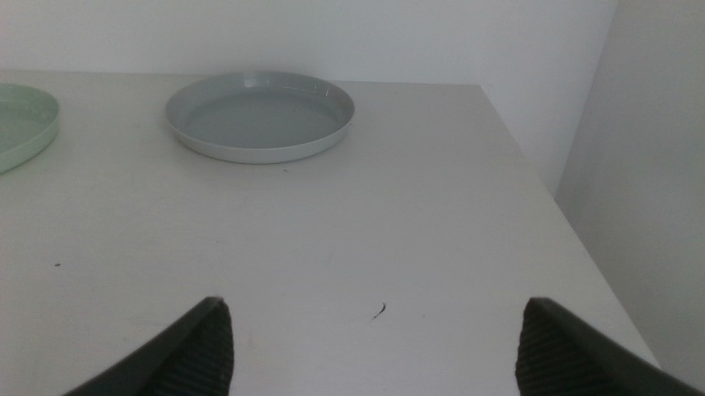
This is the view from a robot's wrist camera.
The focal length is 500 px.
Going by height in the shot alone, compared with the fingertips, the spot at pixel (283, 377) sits lower.
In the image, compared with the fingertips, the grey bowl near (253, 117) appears higher.
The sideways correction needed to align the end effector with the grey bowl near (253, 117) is 11.2 cm to the left.
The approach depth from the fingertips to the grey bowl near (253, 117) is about 41.9 cm.
